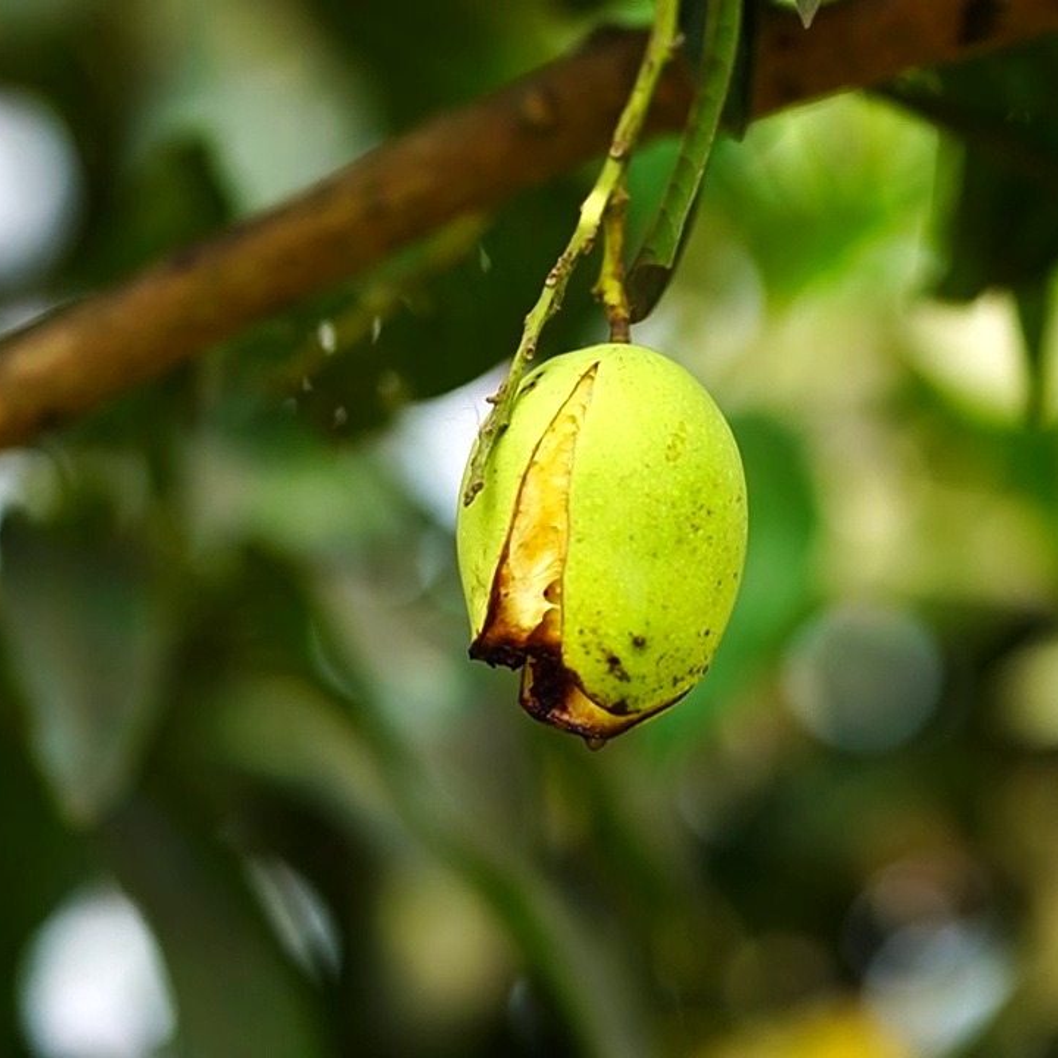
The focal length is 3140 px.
Before I do anything, I need to know how wide the leaf stem seen at <614, 268> is. Tell me briefly.
About 0.005 m across.
Before I do anything, I need to know how wide the green leaf seen at <84, 660> is. Tell me briefly.
About 0.049 m across.
Before I do anything, I need to know how wide the green mango fruit is. Tell me briefly.
About 0.055 m across.
The leaf stem seen at <614, 268> or the green leaf seen at <84, 660>, which one's closer? Tell me briefly.
It looks like the leaf stem is nearer.
